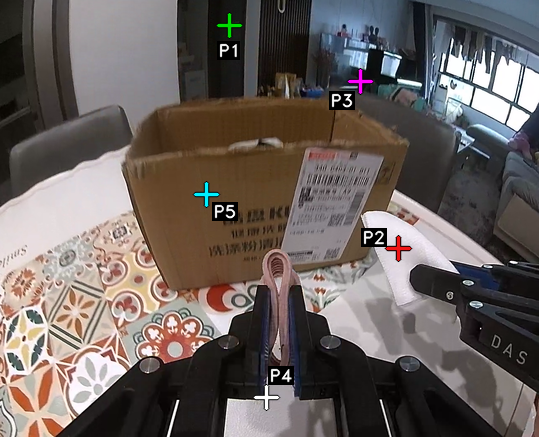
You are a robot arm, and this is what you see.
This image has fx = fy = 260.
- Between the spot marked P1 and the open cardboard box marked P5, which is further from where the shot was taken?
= spot marked P1
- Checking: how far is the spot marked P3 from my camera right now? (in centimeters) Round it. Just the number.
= 306
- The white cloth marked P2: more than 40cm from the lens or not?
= No
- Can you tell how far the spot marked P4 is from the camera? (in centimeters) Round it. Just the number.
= 17
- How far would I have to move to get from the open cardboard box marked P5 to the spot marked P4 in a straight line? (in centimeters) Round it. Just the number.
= 16
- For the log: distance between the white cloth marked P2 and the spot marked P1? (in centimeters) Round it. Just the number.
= 320
